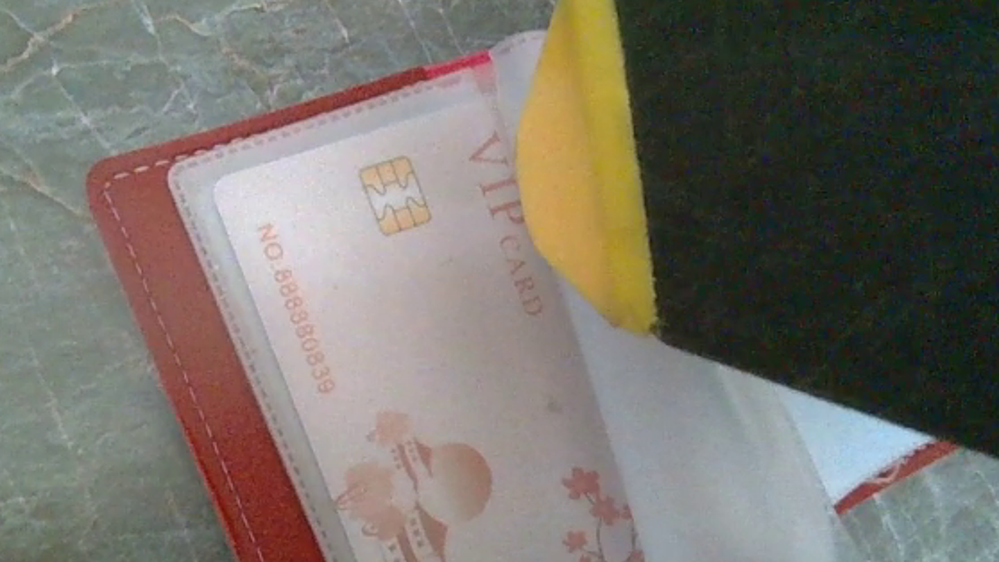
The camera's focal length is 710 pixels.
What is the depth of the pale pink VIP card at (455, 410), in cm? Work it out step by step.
True size ≈ 4.7 cm
Edges: (313, 455), (583, 371)
Apparent size = sqrt((583 - 313)^2 + (455 - 371)^2) = 283 px
Depth = focal length * true size / apparent size = 710 * 4.7 / 283 = 11.8 cm
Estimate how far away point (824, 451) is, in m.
0.126
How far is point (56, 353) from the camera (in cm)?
10.8
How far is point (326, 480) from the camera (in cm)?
10.7
